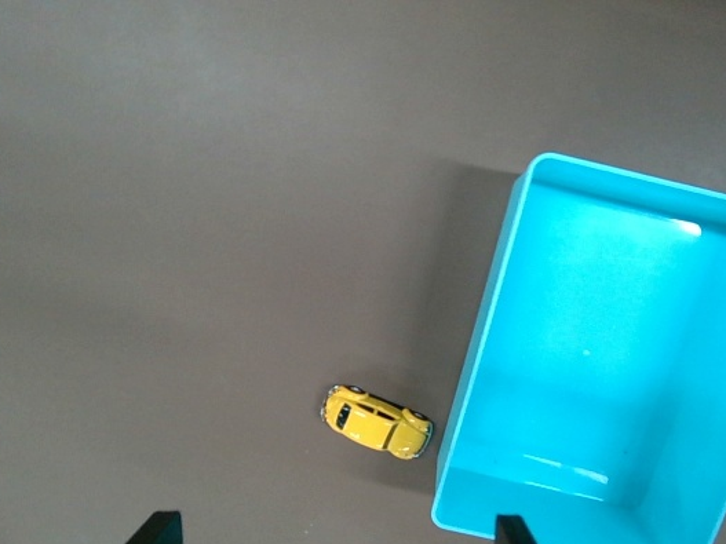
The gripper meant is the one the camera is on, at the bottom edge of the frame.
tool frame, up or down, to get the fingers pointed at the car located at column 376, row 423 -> down
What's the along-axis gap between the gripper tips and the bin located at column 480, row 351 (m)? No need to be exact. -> approximately 0.26 m
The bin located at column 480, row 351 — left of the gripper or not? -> no
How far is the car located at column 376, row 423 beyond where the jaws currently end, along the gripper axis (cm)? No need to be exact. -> approximately 35 cm
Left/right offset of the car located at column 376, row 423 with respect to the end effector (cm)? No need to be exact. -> right by 1 cm
